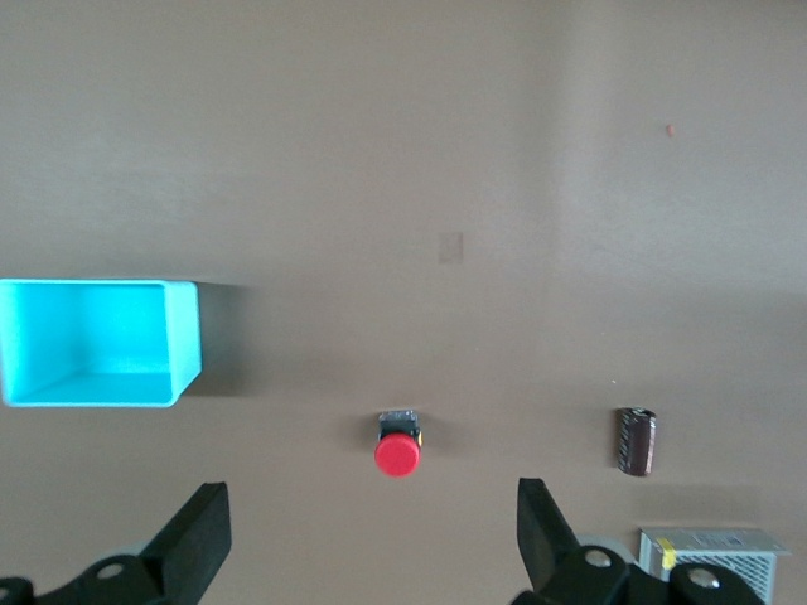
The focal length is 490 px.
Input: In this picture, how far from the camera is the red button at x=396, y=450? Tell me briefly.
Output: 41.7 cm.
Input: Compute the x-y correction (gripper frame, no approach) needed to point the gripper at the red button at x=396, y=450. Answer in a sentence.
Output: Shift 0.1 cm right and 8.1 cm down.
